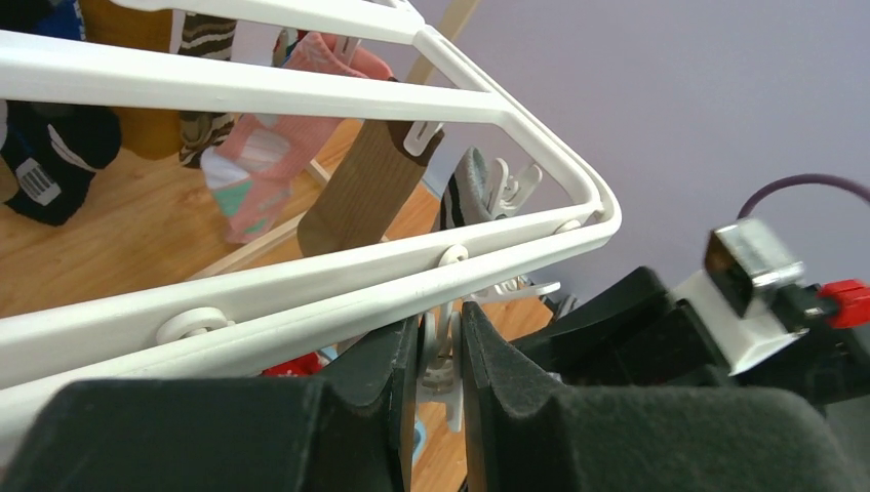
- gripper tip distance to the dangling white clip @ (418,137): 124 millimetres
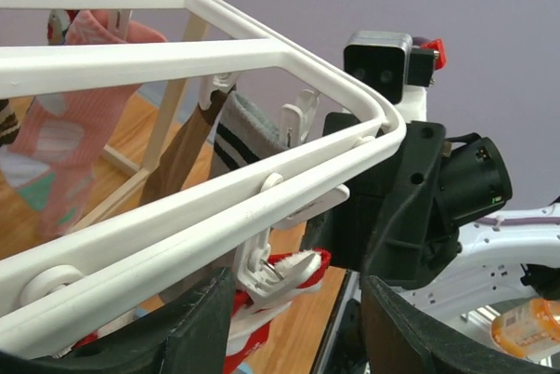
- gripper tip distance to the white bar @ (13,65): 117 millimetres
